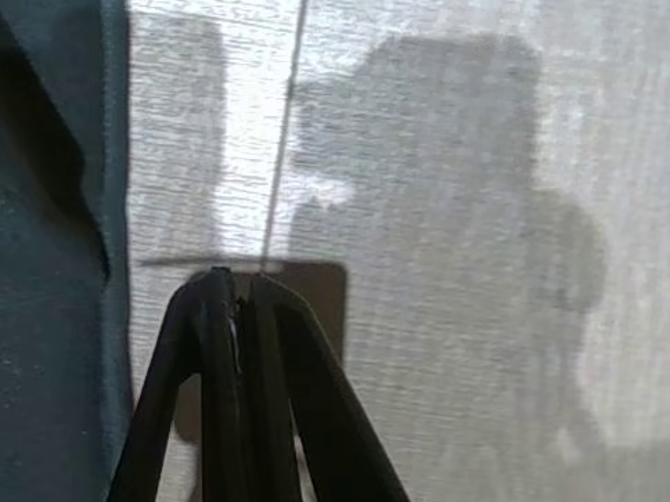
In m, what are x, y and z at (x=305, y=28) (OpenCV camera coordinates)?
(-0.009, -0.061, 0.259)

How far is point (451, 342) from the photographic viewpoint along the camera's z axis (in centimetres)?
28.2

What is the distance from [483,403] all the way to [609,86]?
0.098m

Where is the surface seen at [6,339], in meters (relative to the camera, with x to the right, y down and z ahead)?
(-0.092, 0.024, 0.242)

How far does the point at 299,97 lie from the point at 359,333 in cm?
7.2

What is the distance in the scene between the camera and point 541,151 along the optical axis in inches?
10.91

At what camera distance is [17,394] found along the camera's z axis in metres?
0.246

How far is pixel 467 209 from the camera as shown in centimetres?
27.6

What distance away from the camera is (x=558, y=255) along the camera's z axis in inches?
11.15

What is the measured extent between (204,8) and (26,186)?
0.071 meters

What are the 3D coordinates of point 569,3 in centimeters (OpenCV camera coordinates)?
(6.2, -6.7, 27.2)

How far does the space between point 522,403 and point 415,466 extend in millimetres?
38

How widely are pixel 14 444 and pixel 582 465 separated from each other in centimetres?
17.6

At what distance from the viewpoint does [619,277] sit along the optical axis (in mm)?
288

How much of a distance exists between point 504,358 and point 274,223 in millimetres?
82

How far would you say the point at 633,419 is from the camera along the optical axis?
29.6 centimetres

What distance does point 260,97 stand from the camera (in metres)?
0.260

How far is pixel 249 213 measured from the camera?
0.264 m
